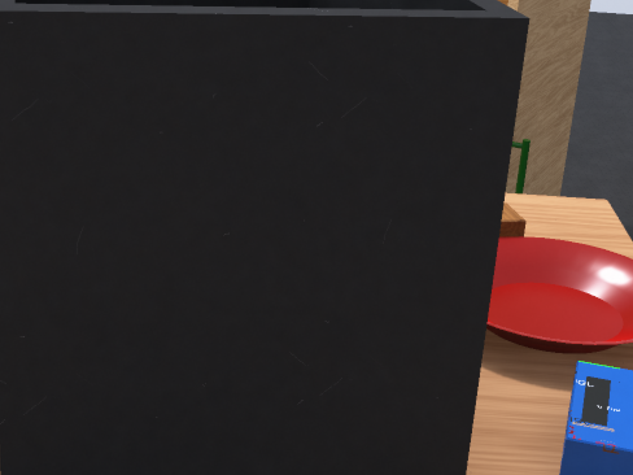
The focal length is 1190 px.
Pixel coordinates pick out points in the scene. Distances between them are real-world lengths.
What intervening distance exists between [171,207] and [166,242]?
14 mm

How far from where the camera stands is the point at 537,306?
724 mm

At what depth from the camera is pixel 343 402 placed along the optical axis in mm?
495

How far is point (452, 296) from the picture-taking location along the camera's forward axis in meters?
0.488

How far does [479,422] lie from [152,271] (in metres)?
0.223

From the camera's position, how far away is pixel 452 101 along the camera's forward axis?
17.87 inches

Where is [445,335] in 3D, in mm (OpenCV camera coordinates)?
(54, 41, 494)

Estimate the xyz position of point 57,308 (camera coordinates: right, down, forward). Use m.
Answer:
(-0.098, 0.027, 0.448)

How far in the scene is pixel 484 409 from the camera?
0.613m

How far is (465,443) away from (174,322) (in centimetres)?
14.5

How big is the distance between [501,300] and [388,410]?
0.802 ft

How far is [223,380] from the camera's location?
0.477 meters

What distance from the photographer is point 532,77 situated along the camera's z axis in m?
1.737

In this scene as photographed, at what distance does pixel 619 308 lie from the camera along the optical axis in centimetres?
72.8

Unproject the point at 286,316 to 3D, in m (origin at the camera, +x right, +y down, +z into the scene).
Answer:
(-0.012, 0.031, 0.473)

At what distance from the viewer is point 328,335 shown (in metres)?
0.481
